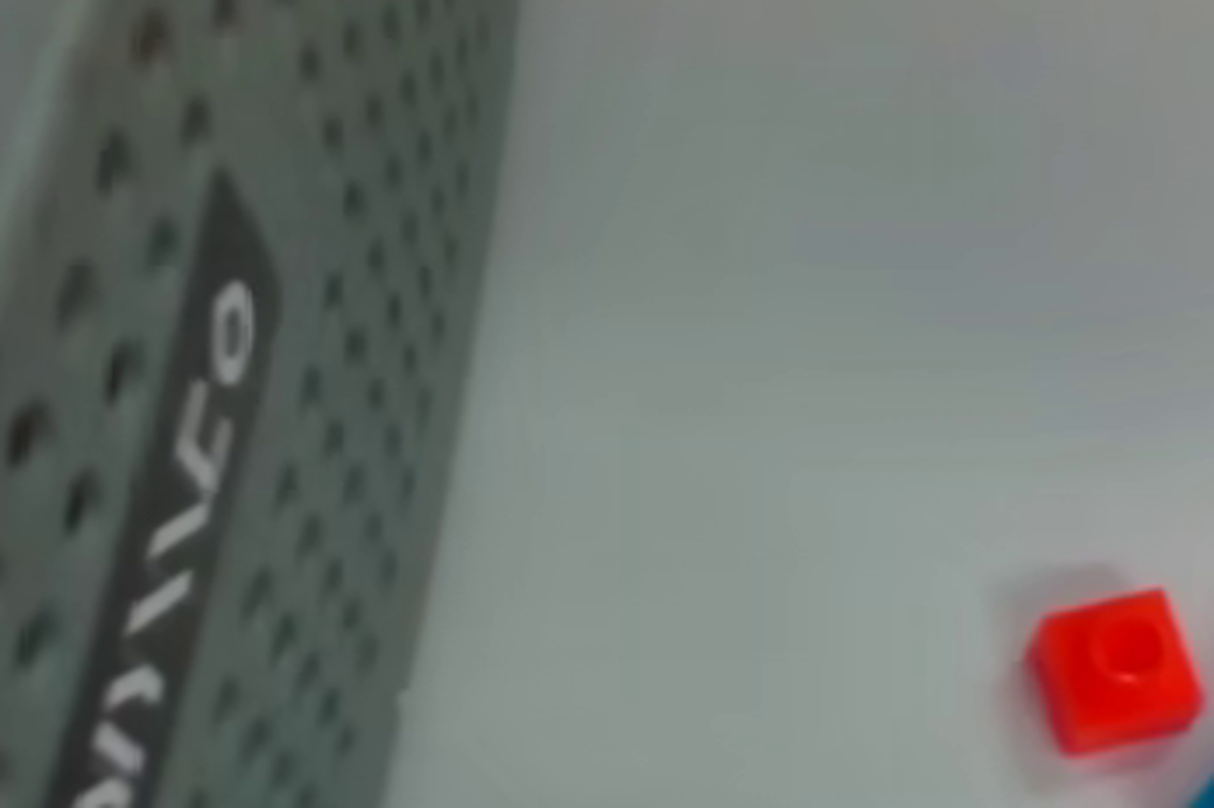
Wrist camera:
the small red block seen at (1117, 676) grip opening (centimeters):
1.7
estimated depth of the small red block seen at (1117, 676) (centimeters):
25.0
